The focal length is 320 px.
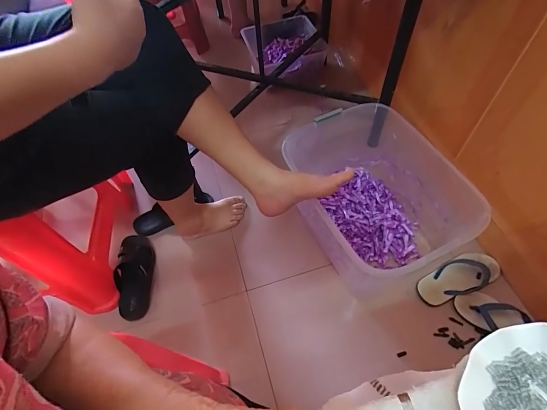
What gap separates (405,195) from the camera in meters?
1.000

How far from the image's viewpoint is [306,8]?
145.3cm

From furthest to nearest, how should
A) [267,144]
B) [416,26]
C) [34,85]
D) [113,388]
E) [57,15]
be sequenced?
1. [267,144]
2. [416,26]
3. [57,15]
4. [34,85]
5. [113,388]

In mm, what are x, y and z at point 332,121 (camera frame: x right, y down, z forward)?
(202, -288, 1117)

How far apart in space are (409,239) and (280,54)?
2.764ft

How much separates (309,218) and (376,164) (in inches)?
11.95

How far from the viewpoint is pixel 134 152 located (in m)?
0.673

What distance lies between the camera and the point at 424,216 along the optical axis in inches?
39.94

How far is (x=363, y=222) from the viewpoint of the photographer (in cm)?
93.7

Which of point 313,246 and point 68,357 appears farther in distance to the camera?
point 313,246

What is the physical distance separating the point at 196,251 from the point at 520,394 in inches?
31.84

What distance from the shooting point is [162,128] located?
0.618 m

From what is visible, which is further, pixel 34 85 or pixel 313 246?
pixel 313 246

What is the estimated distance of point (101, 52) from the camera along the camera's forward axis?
364mm

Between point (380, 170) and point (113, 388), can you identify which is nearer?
point (113, 388)

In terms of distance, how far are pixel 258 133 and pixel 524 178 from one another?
0.867 meters

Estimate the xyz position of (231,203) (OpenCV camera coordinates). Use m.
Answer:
(-0.129, -0.005, 1.001)

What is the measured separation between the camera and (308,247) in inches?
37.70

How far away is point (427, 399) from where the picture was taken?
0.331 m

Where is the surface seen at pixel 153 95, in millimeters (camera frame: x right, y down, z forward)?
(-214, -195, 577)

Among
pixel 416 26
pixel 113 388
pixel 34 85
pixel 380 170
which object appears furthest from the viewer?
pixel 380 170

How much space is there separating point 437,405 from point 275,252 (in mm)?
650

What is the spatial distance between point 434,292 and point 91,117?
896 mm
